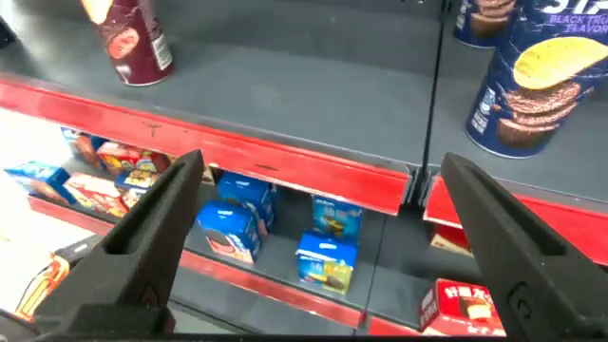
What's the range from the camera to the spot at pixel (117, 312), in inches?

2.4 inches

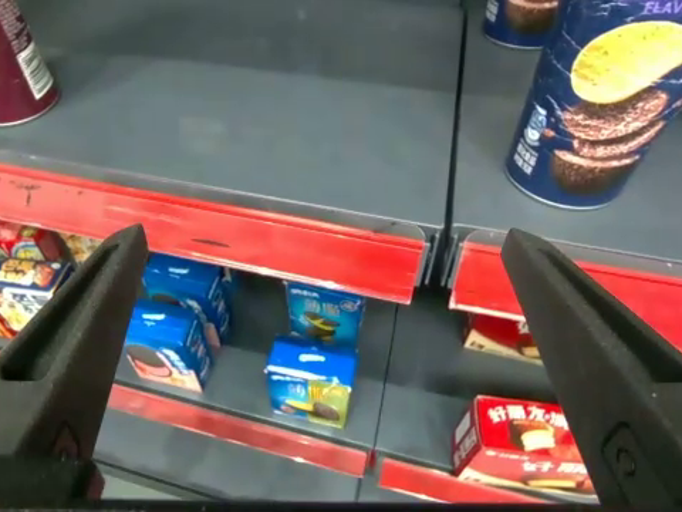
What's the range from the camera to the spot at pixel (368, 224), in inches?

11.2 inches

